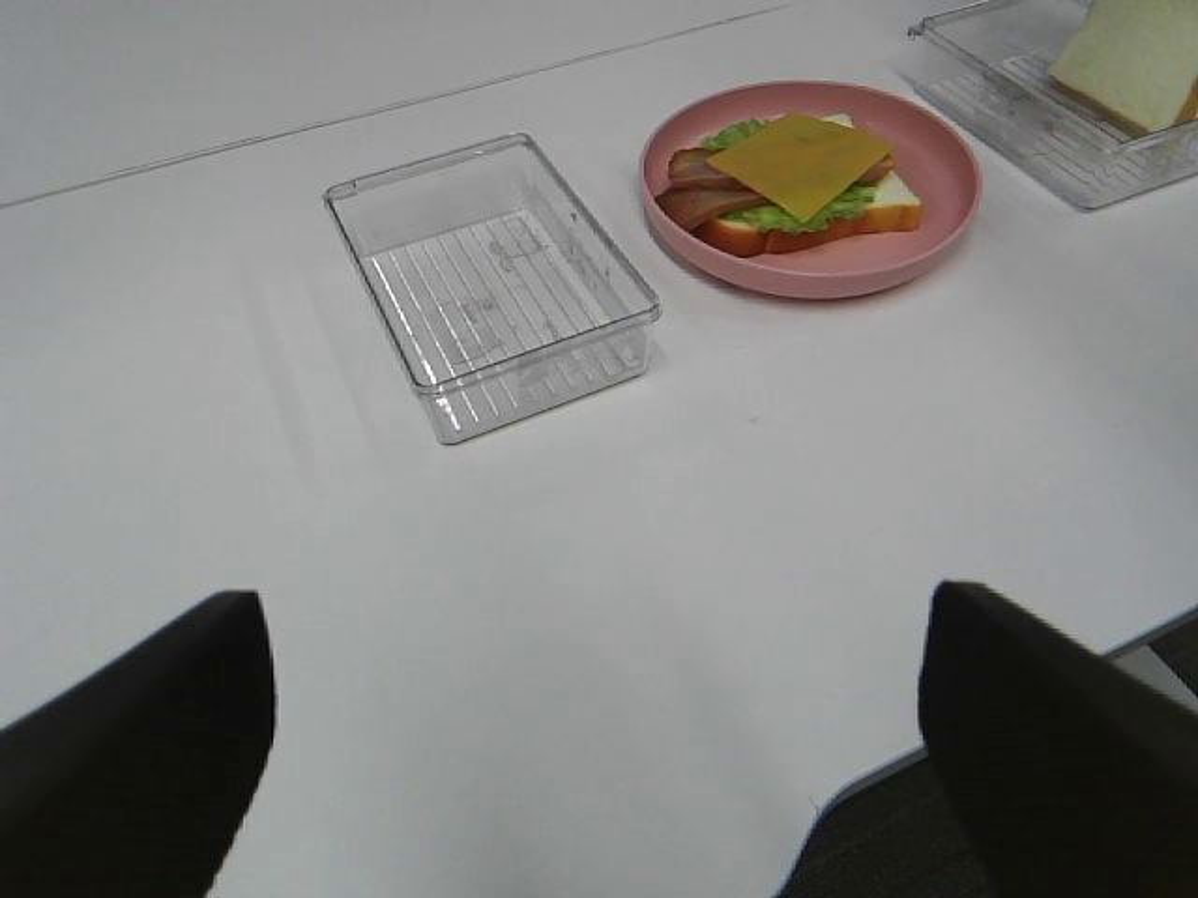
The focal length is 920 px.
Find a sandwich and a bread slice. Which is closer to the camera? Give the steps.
Sandwich: at (792, 182), depth ≈ 55.8 cm
Bread slice: at (1129, 60), depth ≈ 62.7 cm
Depths: 55.8 < 62.7
Closer: sandwich
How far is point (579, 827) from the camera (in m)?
0.348
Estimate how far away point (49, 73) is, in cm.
76.3
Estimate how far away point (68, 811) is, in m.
0.076
